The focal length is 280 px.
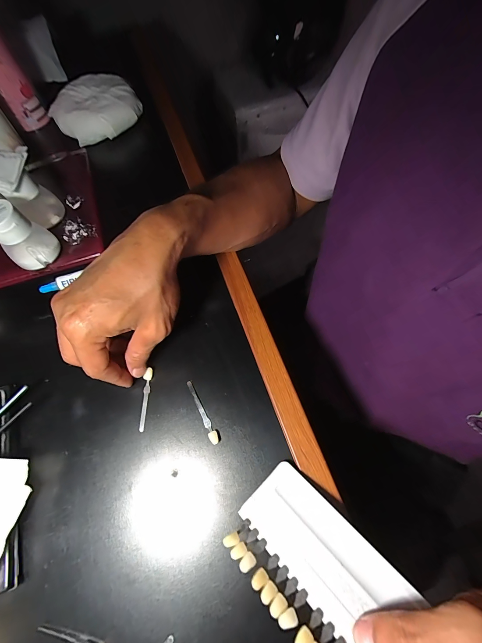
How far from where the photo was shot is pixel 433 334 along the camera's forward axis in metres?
0.237

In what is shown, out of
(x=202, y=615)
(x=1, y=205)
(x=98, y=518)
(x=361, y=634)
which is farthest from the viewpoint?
(x=1, y=205)

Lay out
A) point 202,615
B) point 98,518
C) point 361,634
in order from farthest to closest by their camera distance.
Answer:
point 98,518
point 202,615
point 361,634

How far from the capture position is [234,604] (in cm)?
19.8

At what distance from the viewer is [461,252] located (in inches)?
7.34

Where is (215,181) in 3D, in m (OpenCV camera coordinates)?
(-0.026, -0.142, 0.280)

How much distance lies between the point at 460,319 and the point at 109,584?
33.4 centimetres

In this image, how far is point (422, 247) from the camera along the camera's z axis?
210 mm

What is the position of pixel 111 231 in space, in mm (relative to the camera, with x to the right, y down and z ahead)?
(-358, -248, 760)

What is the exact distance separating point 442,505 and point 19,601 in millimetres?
512

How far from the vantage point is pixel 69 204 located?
0.351m

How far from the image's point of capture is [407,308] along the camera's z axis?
0.247 m

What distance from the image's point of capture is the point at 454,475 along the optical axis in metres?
0.415

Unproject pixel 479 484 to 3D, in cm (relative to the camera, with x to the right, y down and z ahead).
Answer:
(35.3, 24.0, 40.9)

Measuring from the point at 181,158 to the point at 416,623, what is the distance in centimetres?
107.2

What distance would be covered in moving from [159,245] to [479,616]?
0.926 ft

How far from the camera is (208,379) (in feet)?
0.881

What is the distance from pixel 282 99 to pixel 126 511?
1.110 m

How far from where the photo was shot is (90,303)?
193mm

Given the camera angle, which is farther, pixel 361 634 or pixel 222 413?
pixel 222 413

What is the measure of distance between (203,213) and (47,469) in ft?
0.856

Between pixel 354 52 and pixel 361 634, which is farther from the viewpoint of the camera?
pixel 354 52
